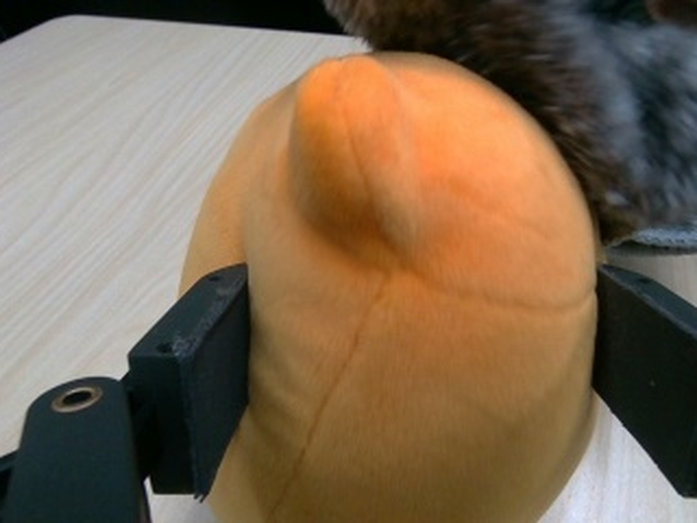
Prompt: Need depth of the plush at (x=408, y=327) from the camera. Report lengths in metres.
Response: 0.072 metres.

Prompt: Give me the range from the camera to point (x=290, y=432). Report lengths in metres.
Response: 0.078 metres.

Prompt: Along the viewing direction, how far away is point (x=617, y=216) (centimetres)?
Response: 10.8 centimetres.

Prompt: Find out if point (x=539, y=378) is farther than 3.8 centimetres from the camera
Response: Yes.

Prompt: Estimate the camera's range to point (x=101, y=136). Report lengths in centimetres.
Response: 33.8 centimetres.

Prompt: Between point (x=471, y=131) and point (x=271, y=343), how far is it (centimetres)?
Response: 4.8 centimetres.

